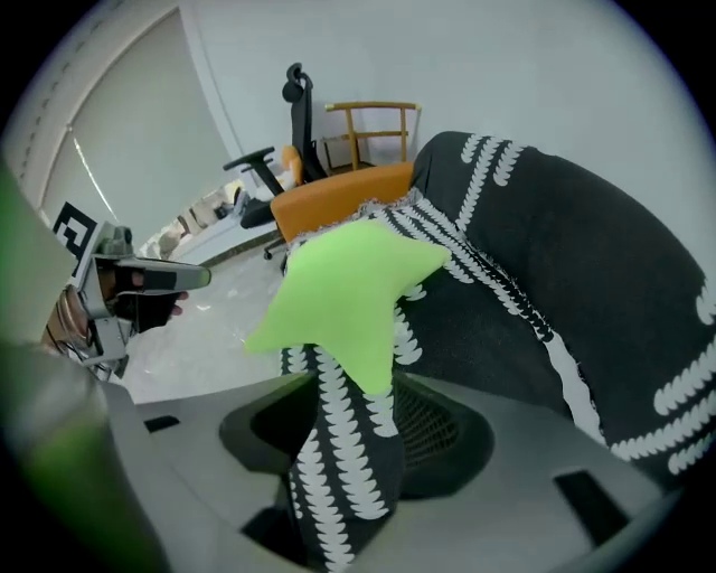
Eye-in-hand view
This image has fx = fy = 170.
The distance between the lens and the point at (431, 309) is 29.3 centimetres.
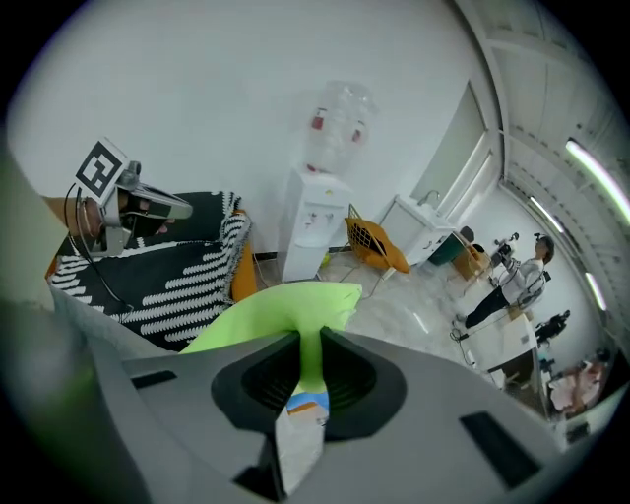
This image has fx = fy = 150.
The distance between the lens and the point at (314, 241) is 94.8 centimetres.
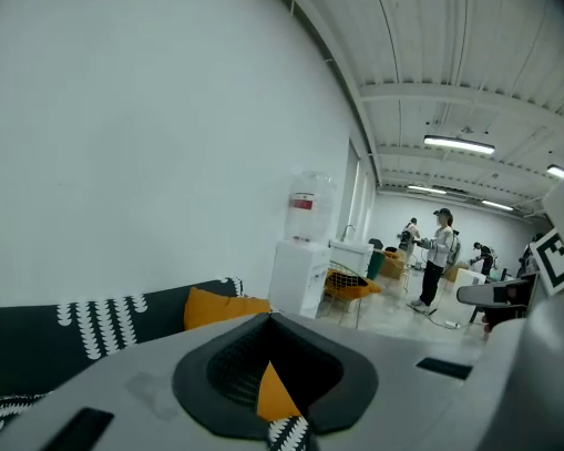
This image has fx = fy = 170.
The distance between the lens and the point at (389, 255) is 362.2 centimetres.
